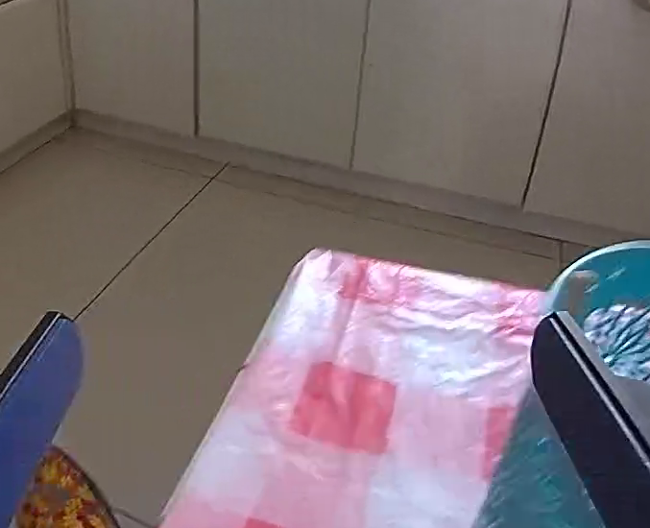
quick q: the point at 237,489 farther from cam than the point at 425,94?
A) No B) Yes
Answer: A)
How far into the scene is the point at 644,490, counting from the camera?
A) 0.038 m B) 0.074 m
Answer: B)
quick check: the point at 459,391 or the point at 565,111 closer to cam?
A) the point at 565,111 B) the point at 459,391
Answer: B)
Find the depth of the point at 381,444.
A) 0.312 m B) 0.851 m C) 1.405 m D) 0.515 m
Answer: A)
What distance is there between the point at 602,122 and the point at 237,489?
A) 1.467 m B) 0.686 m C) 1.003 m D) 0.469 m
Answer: C)
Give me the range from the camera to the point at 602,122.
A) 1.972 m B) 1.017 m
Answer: B)
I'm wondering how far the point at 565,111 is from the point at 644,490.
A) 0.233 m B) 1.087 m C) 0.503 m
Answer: B)
